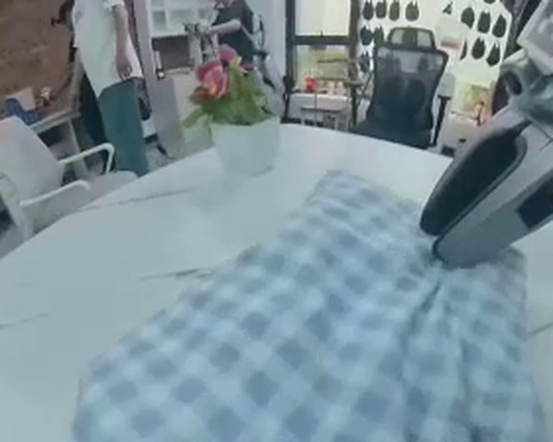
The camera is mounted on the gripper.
Please tell me the depth of the spot at 148,81 as seen from the camera.
A. 3.74 m B. 7.51 m C. 15.08 m D. 1.86 m
A
Estimate the camera's range to the spot at 101,183.
A. 3.00 m B. 1.49 m
B
Depth reading at the spot at 542,146?
A. 0.13 m B. 0.24 m
A
Work out how far the spot at 302,67 is from the camera's viewpoint.
A. 2.37 m B. 4.10 m
B
Depth to the spot at 319,61, please.
A. 3.89 m B. 1.90 m C. 7.97 m
A
Tell me how far into the scene the spot at 154,83 sits, measured from the camera.
A. 2.59 m B. 7.56 m C. 3.70 m D. 5.29 m
C
Work out how far the spot at 319,61 is from the spot at 302,67.
A. 0.66 m B. 0.29 m C. 0.44 m D. 0.19 m
B
So how far is the spot at 148,81 from the spot at 79,191?
A. 3.19 m B. 12.39 m C. 1.62 m D. 6.29 m
A
